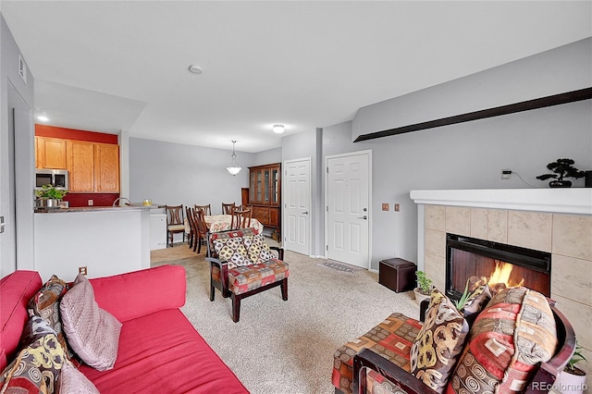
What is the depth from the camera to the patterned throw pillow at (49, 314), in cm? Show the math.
Edge pixels: (63, 280), (68, 357)
Actual span parallel to the image plane ≈ 35.9 cm
Span in pixels = √((68 - 63)² + (357 - 280)²) = 77 px
Focal length ≈ 250 px
Depth = focal length · actual span / span in pixels = 250 · 35.9 / 77 = 116.6 cm
